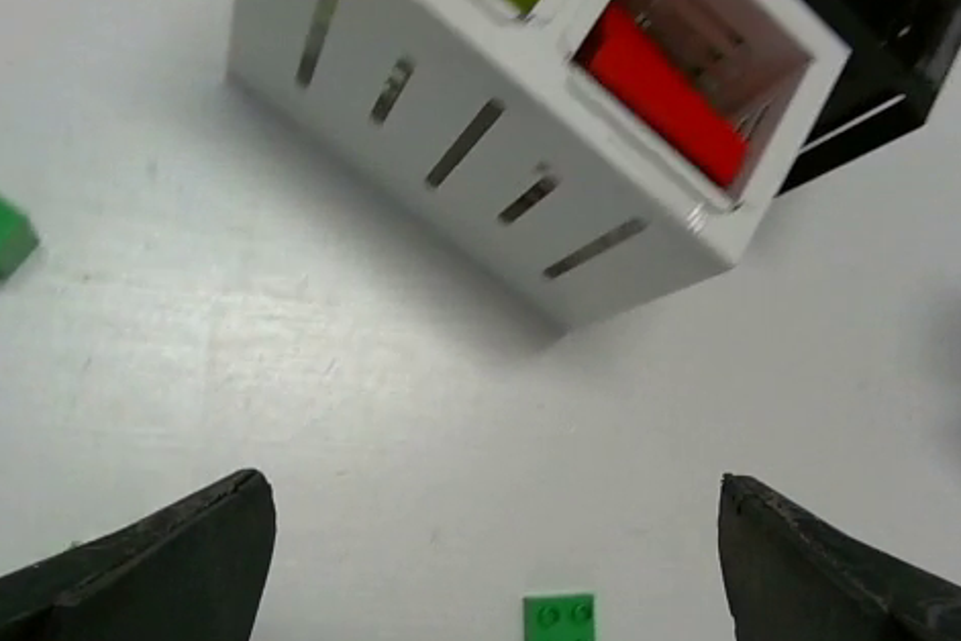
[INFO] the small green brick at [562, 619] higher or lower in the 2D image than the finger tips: lower
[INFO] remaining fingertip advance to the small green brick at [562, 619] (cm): 7
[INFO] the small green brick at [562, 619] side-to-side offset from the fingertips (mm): right: 23
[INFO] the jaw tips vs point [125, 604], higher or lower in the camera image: higher
